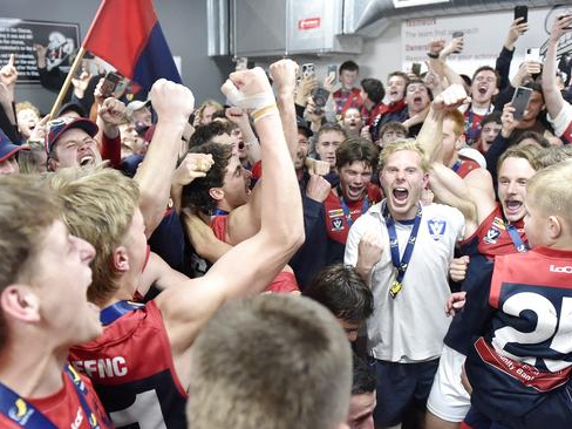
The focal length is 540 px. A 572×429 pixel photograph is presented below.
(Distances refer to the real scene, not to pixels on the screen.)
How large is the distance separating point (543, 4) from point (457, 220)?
6.43m

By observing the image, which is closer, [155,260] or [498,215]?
[155,260]

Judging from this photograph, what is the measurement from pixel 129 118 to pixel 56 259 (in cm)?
476

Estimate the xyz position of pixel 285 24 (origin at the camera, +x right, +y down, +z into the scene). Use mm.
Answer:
(-17, -3758, 10583)

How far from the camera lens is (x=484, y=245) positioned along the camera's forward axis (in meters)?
2.91

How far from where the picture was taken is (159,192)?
191cm

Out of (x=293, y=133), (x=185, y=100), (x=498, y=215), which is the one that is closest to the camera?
(x=185, y=100)

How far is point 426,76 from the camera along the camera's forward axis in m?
7.41

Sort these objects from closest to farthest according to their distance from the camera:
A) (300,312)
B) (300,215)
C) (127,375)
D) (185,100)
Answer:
1. (300,312)
2. (127,375)
3. (300,215)
4. (185,100)

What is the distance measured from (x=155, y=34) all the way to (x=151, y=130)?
6.61 feet

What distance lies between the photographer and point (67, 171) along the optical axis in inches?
60.4

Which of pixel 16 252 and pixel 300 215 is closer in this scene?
pixel 16 252

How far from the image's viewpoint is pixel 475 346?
2.19m

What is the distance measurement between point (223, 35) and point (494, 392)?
11166 mm

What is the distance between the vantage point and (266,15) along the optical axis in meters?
10.9

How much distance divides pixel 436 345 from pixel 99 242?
2003 millimetres

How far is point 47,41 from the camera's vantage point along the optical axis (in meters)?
9.85

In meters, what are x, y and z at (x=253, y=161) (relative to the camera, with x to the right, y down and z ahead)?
(-0.24, -0.39, 3.93)

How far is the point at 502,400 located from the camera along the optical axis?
2100mm

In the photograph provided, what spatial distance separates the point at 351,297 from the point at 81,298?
1.44 meters

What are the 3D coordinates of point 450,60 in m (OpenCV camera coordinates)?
(2.72, -2.56, 9.08)

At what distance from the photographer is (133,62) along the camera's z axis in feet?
10.7
